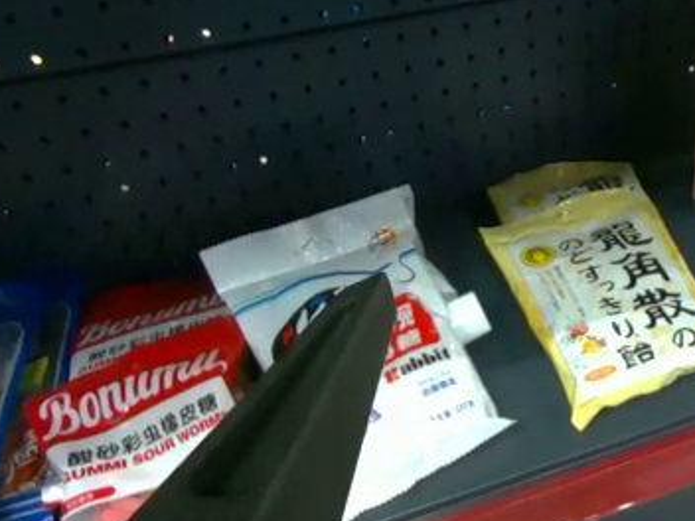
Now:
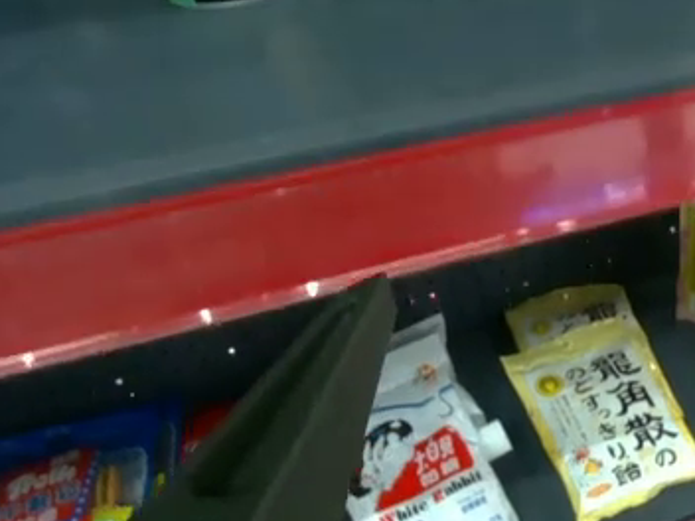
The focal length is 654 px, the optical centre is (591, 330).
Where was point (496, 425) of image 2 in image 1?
[471, 300]
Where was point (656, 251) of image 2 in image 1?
[671, 123]
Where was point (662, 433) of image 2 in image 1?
[680, 310]
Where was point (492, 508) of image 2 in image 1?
[463, 392]
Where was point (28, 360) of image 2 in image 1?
out of view
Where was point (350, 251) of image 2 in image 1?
out of view
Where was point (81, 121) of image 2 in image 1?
out of view
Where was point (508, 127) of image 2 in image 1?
out of view
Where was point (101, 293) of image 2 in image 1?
out of view
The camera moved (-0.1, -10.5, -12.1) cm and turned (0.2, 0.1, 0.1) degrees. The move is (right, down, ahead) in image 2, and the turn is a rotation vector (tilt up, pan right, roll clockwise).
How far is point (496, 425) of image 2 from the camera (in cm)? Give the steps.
In image 1: (471, 300)
Lens distortion: small
Without the rotation = (471, 300) rotated by (-0.2, -0.1, -0.1) degrees = (470, 302)
Disparity in y = 302 − 425 = -123 px
Pixels from centre = 302 − 330 = -28 px
Depth = (focal length × move down − pixels from centre × move ahead) / disparity = (654 × (-10.5) − (-28) × (-12.1)) / (-123) = (-6867 − 338.8) / (-123) = -7205.8 / (-123) = 58.6 cm
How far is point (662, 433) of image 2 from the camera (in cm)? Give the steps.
In image 1: (680, 310)
Lens distortion: small
Without the rotation = (680, 310) rotated by (-0.2, -0.1, -0.1) degrees = (679, 312)
Disparity in y = 312 − 433 = -121 px
Pixels from centre = 312 − 330 = -18 px
Depth = (focal length × move down − pixels from centre × move ahead) / disparity = (654 × (-10.5) − (-18) × (-12.1)) / (-121) = (-6867 − 217.8) / (-121) = -7084.8 / (-121) = 58.6 cm
